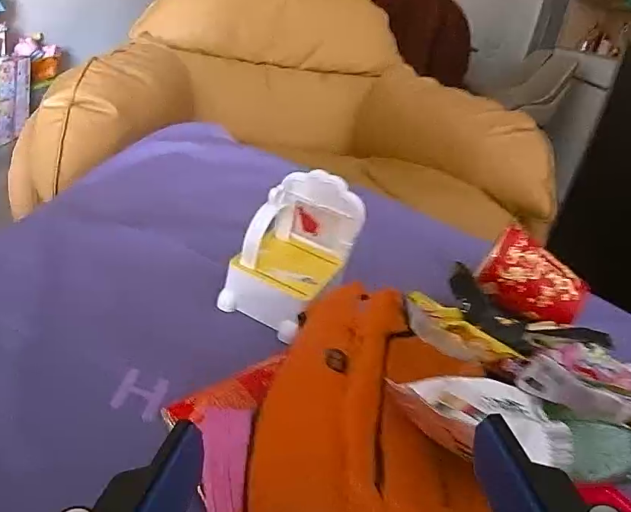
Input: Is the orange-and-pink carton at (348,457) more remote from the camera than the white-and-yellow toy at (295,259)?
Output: No.
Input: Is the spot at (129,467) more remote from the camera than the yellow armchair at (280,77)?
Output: No.
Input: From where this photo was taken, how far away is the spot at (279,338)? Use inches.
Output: About 10.5 in.
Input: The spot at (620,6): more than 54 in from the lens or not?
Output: Yes.
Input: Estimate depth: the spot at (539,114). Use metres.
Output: About 2.492 m.
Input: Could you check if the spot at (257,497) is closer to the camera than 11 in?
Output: Yes.
